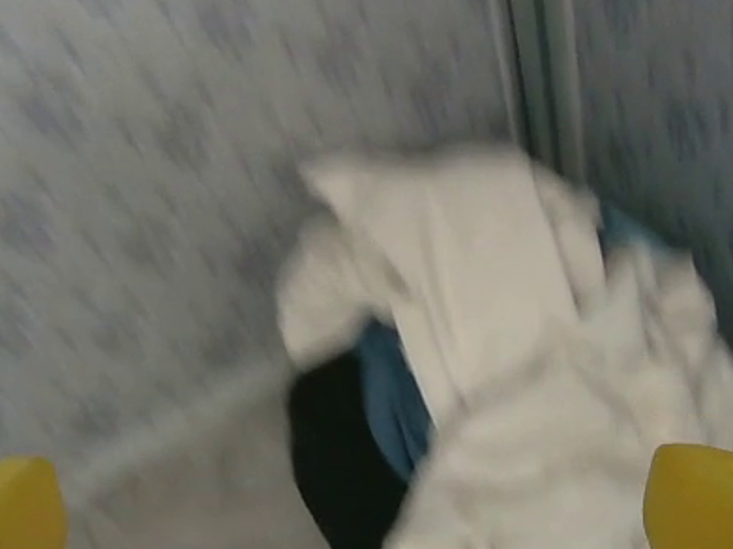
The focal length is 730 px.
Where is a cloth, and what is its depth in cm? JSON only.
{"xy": [394, 409], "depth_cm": 43.6}
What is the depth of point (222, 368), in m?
0.62
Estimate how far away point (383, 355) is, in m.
0.45
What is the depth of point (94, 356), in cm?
55.1
